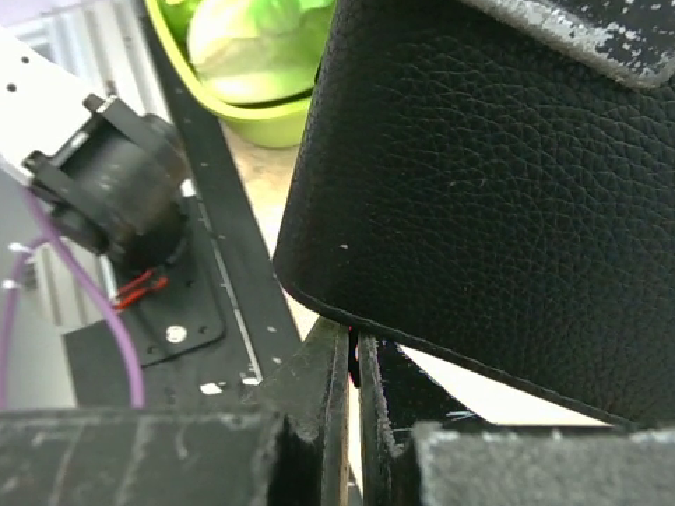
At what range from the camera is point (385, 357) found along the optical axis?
10.2cm

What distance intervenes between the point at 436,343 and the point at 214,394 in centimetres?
32.7

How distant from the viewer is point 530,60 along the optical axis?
0.261 feet

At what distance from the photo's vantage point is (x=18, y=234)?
46.4cm

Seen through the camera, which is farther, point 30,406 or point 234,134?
point 234,134

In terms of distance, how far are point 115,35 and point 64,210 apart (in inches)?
12.07

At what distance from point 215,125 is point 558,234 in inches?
17.94

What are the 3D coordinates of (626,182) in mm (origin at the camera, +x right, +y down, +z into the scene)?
(47, -11, 87)

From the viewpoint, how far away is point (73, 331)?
1.396ft

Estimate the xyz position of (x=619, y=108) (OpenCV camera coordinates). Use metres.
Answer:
(0.043, -0.022, 0.081)

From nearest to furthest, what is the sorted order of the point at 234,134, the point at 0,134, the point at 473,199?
the point at 473,199 < the point at 0,134 < the point at 234,134

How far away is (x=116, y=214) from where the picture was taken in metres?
0.33

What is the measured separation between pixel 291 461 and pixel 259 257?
41.4 centimetres

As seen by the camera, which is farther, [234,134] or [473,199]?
[234,134]

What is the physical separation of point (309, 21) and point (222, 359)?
9.71 inches

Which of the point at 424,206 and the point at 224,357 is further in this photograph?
the point at 224,357

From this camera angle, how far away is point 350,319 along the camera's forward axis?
0.11 m

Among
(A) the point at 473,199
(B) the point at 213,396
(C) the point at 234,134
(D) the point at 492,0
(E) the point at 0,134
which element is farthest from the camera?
(C) the point at 234,134

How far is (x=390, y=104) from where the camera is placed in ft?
0.28

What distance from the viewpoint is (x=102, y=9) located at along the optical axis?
570 mm

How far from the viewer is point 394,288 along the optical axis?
10.3cm

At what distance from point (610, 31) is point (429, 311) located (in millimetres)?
56

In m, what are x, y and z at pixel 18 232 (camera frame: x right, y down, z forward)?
(-0.265, -0.017, 0.465)
